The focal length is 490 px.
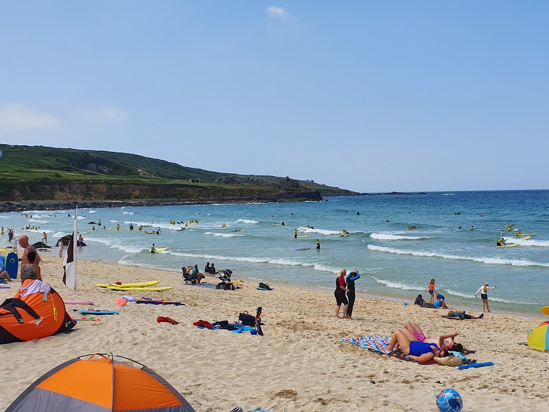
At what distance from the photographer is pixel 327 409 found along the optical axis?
6142 millimetres

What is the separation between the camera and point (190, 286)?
18861 millimetres

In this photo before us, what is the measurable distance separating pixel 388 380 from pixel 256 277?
15.6 meters

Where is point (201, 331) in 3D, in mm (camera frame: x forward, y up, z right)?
(9994, -2516, -1445)

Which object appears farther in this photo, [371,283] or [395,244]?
[395,244]

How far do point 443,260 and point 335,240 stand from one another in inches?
502

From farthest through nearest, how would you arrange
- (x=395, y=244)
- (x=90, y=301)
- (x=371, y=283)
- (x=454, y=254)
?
(x=395, y=244) > (x=454, y=254) > (x=371, y=283) > (x=90, y=301)

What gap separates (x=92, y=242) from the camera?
38.5 m

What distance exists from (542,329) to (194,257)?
22260 millimetres

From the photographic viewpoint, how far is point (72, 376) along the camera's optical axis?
16.8 feet

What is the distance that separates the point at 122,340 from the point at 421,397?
5.14m

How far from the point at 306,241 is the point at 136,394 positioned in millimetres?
32491

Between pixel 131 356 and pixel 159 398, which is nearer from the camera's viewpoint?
pixel 159 398

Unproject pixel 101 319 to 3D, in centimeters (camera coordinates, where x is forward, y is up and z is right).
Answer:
(1021, -230, -347)

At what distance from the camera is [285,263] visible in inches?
1061

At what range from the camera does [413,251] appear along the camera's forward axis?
97.6 feet

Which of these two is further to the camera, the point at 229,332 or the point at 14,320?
the point at 229,332

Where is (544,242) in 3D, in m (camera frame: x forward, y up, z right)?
(32.17, -2.46, 18.17)

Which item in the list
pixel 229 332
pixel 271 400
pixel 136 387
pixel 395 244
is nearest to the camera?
pixel 136 387

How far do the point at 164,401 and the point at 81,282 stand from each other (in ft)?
45.1

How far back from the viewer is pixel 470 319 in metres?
14.0

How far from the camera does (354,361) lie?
848cm

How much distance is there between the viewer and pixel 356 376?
301 inches
